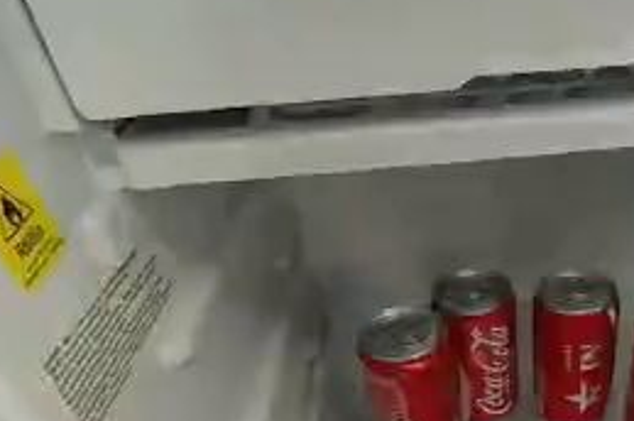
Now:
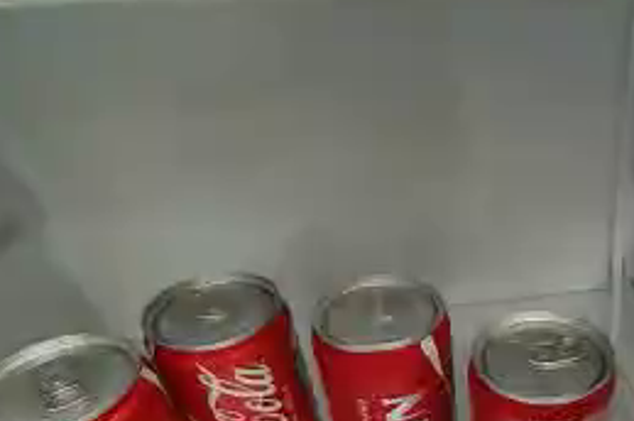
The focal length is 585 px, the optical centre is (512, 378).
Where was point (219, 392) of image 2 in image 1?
[479, 342]
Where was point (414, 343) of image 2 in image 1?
[603, 310]
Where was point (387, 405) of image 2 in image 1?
[583, 349]
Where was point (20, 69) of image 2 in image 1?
hidden
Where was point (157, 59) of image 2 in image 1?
hidden
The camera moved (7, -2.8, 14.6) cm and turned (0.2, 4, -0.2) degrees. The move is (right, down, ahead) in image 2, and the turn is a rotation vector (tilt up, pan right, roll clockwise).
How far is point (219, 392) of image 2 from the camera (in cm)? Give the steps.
In image 1: (479, 342)
Lens distortion: small
With the camera's turn undone = (479, 342) rotated by (-0.2, -4, 0.2) degrees = (438, 344)
Disparity in x = 438 − 219 = 219 px
Pixels from centre = 438 − 512 = -74 px
Depth = (focal length × move right − pixels from centre × move ahead) / disparity = (585 × 7 − (-74) × 14.6) / 219 = (4095 − (-1080.4)) / 219 = 5175.4 / 219 = 23.6 cm
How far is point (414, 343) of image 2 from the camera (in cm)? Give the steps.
In image 1: (603, 310)
Lens distortion: small
With the camera's turn undone = (603, 310) rotated by (-0.2, -4, 0.2) degrees = (562, 313)
Disparity in x = 562 − 414 = 148 px
Pixels from centre = 562 − 512 = 50 px
Depth = (focal length × move right − pixels from centre × move ahead) / disparity = (585 × 7 − 50 × 14.6) / 148 = (4095 − 730) / 148 = 3365 / 148 = 22.7 cm
